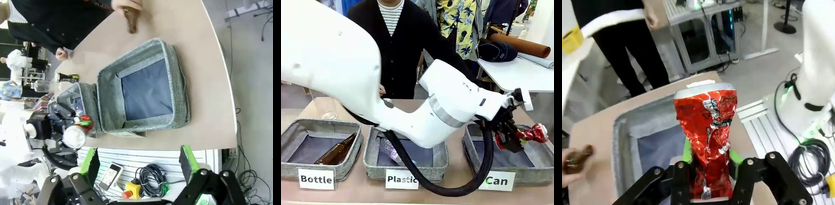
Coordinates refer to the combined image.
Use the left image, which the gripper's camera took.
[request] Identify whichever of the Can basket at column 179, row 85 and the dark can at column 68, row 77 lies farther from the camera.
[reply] dark can
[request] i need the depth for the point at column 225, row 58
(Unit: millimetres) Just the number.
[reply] 1022
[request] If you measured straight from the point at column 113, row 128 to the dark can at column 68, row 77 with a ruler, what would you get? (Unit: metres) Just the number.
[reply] 0.445
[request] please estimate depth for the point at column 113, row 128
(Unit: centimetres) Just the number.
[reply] 53.1
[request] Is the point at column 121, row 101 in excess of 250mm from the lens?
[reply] Yes
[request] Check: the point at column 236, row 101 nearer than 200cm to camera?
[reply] Yes
